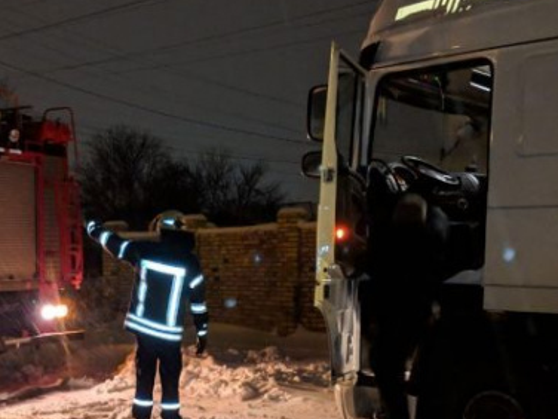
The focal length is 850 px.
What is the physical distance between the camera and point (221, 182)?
63.8 m

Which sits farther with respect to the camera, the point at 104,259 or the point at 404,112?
the point at 104,259

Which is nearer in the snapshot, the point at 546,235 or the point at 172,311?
the point at 546,235

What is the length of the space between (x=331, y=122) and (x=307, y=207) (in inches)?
442

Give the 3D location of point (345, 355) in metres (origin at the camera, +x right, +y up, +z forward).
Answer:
(0.45, -0.99, 5.82)

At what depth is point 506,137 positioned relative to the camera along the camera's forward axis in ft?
17.2

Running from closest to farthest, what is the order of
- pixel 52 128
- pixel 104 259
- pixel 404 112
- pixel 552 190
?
pixel 552 190
pixel 404 112
pixel 52 128
pixel 104 259

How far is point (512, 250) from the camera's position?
515 cm

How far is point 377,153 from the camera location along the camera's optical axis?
6.24 metres

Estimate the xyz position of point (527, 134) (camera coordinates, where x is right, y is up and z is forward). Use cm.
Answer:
(141, 42, 517)

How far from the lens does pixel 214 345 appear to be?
13.3 m

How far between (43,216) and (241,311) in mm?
7209

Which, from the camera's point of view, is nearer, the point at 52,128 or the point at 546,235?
the point at 546,235

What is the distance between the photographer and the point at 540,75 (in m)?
5.17

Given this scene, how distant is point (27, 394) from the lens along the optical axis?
8.69 metres

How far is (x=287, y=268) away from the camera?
51.3ft

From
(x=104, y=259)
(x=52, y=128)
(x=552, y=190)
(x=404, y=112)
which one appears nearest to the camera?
(x=552, y=190)

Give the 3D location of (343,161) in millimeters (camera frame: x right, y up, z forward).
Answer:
(414, 310, 5731)

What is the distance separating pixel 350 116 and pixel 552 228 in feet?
5.16

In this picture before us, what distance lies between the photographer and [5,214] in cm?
910

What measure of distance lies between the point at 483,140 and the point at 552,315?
2.32 meters

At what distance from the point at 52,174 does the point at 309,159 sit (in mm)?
4734

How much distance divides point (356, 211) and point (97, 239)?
2.38 metres
